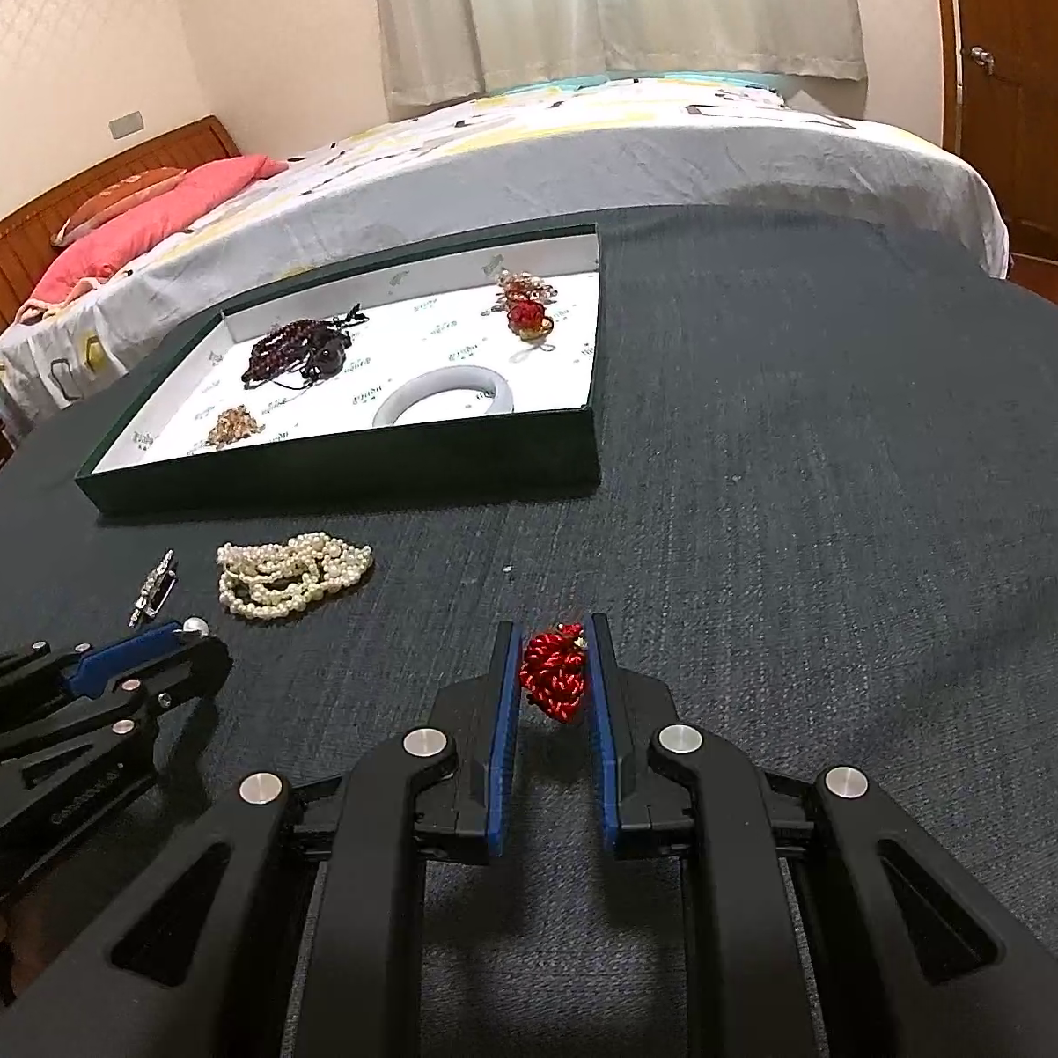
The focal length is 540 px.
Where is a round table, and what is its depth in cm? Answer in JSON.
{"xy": [854, 459], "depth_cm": 19.3}
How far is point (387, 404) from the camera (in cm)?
25.6
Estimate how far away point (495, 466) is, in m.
0.206
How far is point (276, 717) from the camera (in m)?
0.158
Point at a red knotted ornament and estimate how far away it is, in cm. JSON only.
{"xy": [554, 679], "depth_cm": 12.0}
